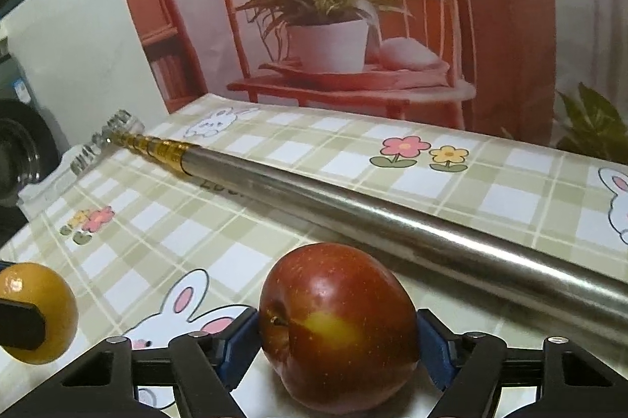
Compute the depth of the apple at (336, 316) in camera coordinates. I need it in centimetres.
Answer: The apple at (336, 316) sits about 11cm away.
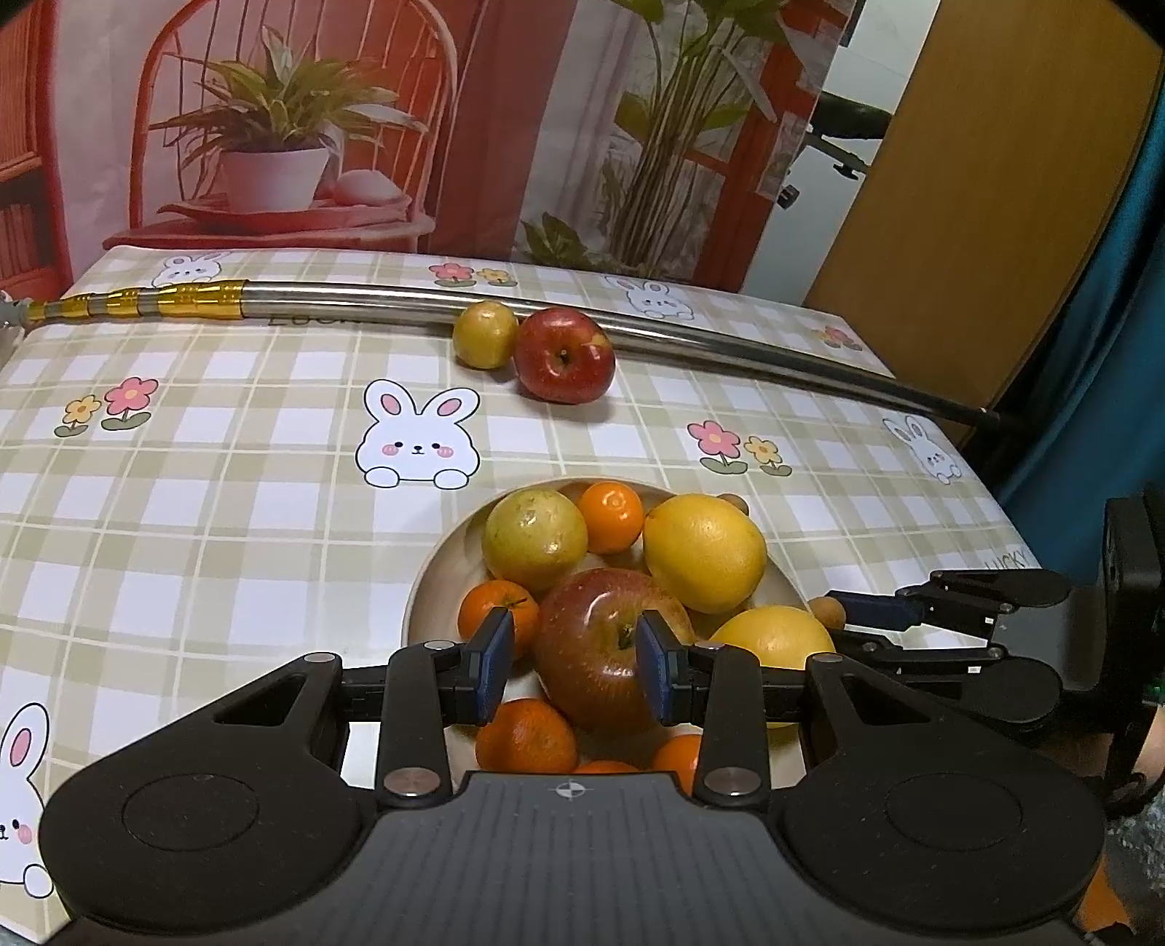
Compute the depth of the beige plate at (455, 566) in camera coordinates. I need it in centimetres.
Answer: The beige plate at (455, 566) sits about 23cm away.
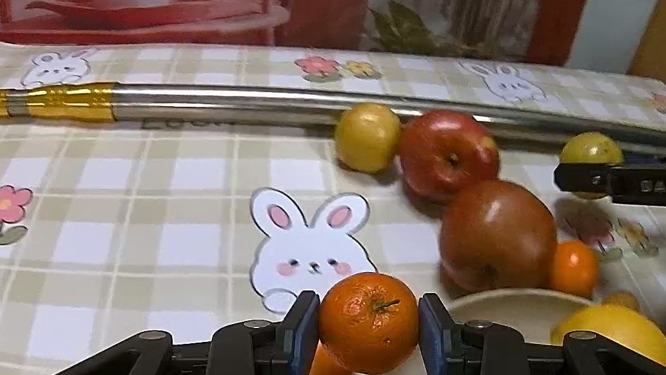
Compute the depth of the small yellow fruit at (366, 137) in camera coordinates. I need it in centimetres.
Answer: The small yellow fruit at (366, 137) sits about 31cm away.
